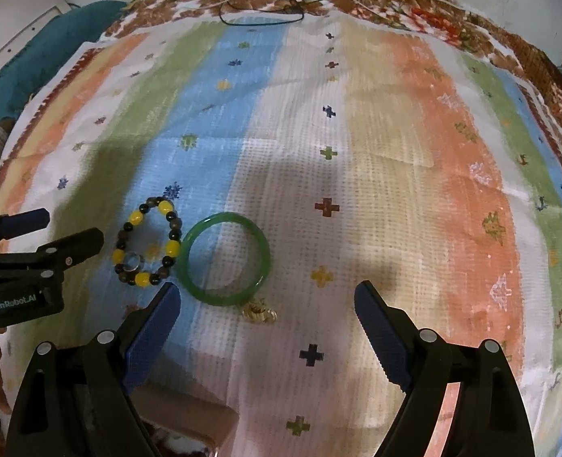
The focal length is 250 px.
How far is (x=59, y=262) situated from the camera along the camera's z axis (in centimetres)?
9.2

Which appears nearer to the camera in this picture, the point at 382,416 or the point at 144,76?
the point at 382,416

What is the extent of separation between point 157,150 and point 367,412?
0.308 metres

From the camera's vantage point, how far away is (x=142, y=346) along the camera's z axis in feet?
0.234

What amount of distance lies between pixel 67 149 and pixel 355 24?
1.849ft

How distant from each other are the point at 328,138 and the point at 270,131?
58 mm

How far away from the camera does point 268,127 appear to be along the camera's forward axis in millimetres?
236

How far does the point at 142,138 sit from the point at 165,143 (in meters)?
0.039

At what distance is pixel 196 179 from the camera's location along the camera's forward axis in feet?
0.714

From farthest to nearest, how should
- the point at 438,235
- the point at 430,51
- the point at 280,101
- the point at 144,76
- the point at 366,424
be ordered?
the point at 430,51
the point at 144,76
the point at 280,101
the point at 438,235
the point at 366,424

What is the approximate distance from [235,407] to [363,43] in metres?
0.513

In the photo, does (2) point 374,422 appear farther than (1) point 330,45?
No

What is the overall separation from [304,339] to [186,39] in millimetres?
525

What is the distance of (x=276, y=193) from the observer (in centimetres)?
20.7

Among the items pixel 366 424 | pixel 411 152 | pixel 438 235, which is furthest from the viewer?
pixel 411 152

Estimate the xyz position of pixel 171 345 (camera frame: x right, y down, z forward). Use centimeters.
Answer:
(-8.2, 8.9, 16.0)

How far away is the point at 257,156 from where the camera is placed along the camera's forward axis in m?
0.223

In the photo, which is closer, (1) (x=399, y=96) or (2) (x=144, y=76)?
(1) (x=399, y=96)

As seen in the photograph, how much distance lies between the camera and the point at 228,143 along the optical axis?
9.07 inches

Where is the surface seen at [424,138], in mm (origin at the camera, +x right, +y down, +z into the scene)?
(161, -99, 232)

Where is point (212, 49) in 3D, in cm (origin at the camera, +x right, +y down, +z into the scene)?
(-11.2, -29.7, 32.5)

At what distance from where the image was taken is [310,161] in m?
0.219

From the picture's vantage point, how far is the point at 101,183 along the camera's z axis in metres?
0.224
